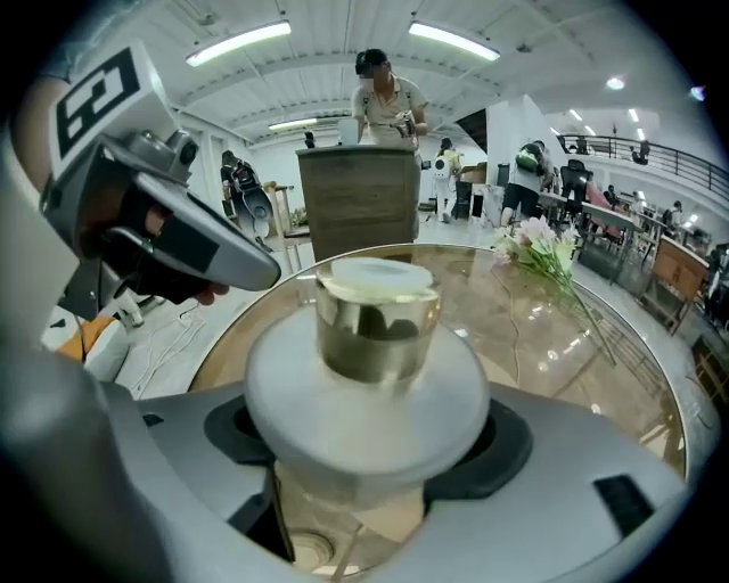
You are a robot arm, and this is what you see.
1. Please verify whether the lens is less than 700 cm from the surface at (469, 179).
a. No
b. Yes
b. Yes
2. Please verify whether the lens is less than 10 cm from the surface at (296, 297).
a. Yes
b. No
b. No
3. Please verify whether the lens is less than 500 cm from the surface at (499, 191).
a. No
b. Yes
b. Yes
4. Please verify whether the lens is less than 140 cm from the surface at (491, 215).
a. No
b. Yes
a. No
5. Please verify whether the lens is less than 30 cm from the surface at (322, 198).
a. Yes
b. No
b. No
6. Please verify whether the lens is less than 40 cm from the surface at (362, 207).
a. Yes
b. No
b. No
